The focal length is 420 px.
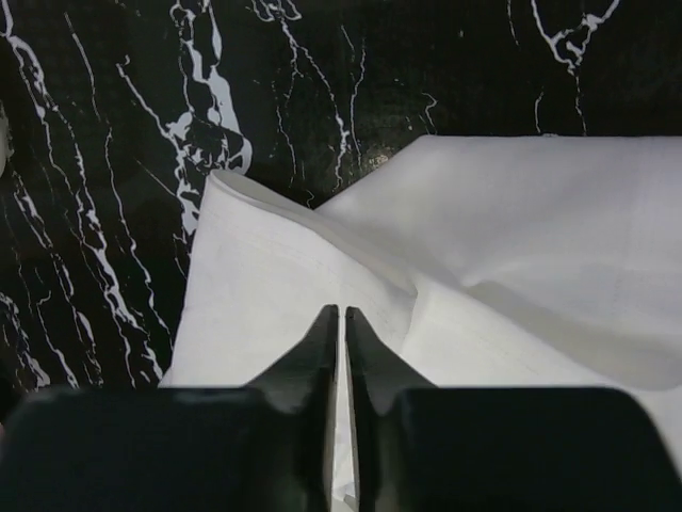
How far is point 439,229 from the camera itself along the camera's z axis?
0.164m

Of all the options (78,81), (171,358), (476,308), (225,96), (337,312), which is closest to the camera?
(337,312)

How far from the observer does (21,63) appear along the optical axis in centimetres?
24.6

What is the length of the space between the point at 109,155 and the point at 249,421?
26.3 centimetres

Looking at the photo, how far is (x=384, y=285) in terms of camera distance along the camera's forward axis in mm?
173

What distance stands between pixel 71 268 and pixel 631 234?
0.347 metres

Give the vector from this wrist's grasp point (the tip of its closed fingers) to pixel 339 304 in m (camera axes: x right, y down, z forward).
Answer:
(-0.001, 0.001, 0.041)

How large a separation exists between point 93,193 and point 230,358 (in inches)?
5.59

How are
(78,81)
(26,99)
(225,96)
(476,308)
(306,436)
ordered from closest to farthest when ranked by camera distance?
(306,436) < (476,308) < (225,96) < (78,81) < (26,99)

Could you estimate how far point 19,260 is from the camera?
0.338 meters

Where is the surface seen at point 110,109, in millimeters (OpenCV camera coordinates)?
(-132, -85, 232)

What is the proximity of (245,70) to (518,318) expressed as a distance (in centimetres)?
15.7

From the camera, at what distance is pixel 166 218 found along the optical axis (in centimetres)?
24.8

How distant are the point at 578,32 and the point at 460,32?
0.125 ft

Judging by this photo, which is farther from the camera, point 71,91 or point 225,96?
point 71,91

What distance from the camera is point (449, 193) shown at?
160mm

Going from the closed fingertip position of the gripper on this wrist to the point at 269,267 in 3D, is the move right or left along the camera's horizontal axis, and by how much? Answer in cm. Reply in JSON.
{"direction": "left", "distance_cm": 3.5}

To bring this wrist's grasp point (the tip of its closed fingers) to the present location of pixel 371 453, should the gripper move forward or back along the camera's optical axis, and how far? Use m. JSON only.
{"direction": "back", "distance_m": 0.095}

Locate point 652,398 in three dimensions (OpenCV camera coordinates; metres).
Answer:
(0.103, 0.046, 0.139)

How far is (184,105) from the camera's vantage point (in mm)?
210

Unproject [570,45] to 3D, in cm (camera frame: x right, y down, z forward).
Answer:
(7.5, -7.2, 13.8)

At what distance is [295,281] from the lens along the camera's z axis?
198 millimetres

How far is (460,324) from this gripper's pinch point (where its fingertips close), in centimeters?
5.0

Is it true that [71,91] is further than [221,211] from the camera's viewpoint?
Yes

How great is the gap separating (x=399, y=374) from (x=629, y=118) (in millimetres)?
123

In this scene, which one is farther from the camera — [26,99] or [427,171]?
[26,99]

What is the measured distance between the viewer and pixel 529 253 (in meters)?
0.147
